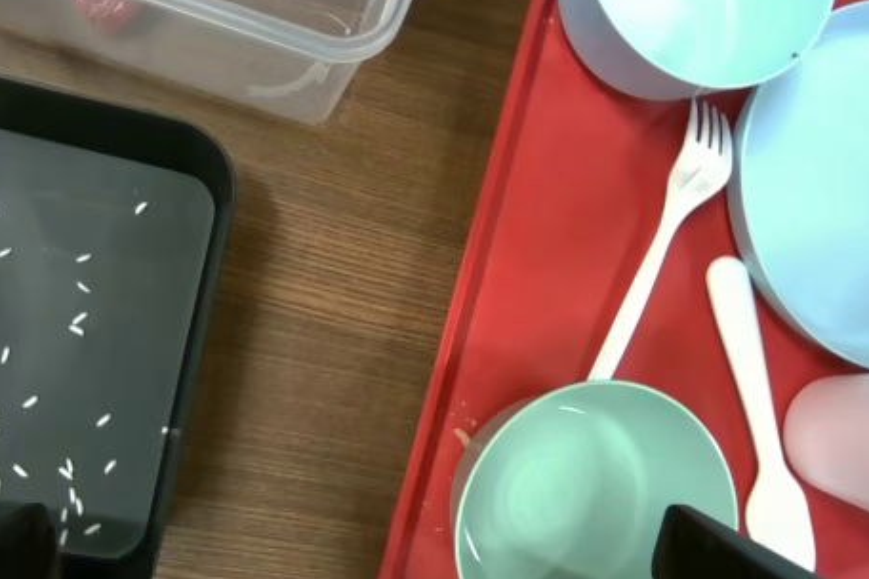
**Question:** To center the gripper on the white spoon at x=776, y=507, go left or right?
**Answer:** right

**Question:** What's the approach-axis offset to the fork handle at x=633, y=305 from the fingertips (centimetres)? Roughly is fine. Leave out the unit.
**Answer:** 19

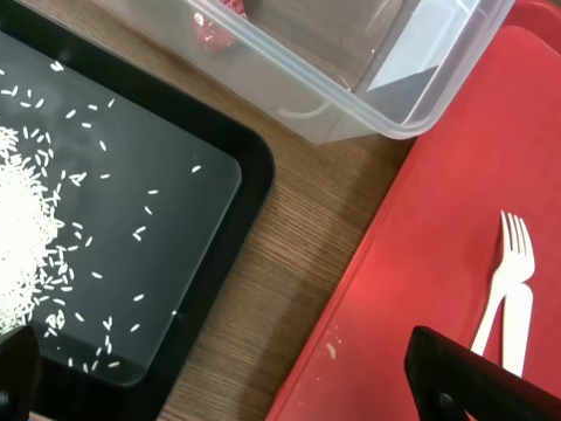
**Question:** To center the gripper on the red tray at x=507, y=156, go left or right?
**Answer:** right

**Question:** What's the approach-axis offset to the red tray at x=507, y=156 from the fingertips (centimetres)? Roughly is fine. Leave out the unit.
**Answer:** 21

